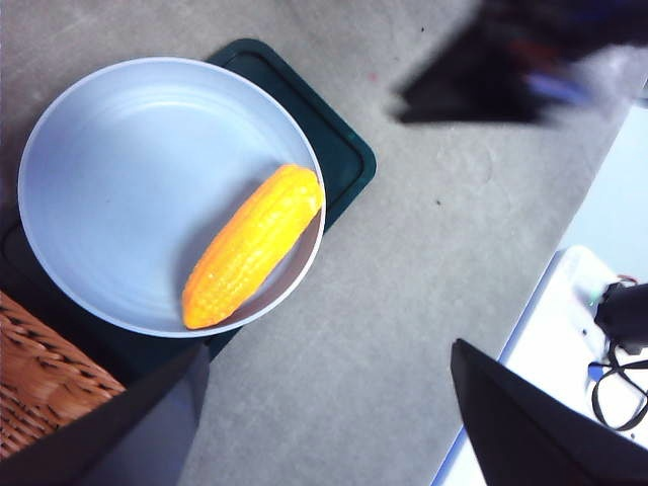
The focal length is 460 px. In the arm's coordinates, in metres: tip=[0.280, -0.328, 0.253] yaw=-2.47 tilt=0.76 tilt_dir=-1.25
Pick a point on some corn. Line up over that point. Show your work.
Corn: at (261, 232)
Where the gripper would land: (235, 388)
Gap right in the image ≈ 0.003 m
Gap up in the image ≈ 0.096 m
Image right, in the arm's axes = (cos(yaw), sin(yaw)) = (cos(-2.47), sin(-2.47)) = (-0.783, -0.622)
Image up, in the arm's axes = (-sin(yaw), cos(yaw)) = (0.622, -0.783)
Move = gap right × image right + gap up × image up = 0.003 × (-0.783, -0.622) + 0.096 × (0.622, -0.783) = (0.057, -0.077) m
Goal = tip + move = (0.280, -0.328) + (0.057, -0.077) = (0.337, -0.405) m
Length of the move = √(0.057² + (-0.077)²) = 0.096 m
Lined up already (within 0.02 m)? 0.096 ≥ 0.02, so no
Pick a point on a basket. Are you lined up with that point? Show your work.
Basket: at (51, 384)
Where the gripper would land: (235, 388)
Gap right in the image ≈ -0.106 m
Gap up in the image ≈ 0.000 m
Image right, in the arm's axes = (cos(yaw), sin(yaw)) = (cos(-2.47), sin(-2.47)) = (-0.783, -0.622)
Image up, in the arm's axes = (-sin(yaw), cos(yaw)) = (0.622, -0.783)
Move = gap right × image right + gap up × image up = -0.106 × (-0.783, -0.622) + 0.000 × (0.622, -0.783) = (0.083, 0.066) m
Goal = tip + move = (0.280, -0.328) + (0.083, 0.066) = (0.363, -0.262) m
Length of the move = √(0.083² + 0.066²) = 0.106 m
Lined up (within 0.02 m)? 0.106 ≥ 0.02, so no
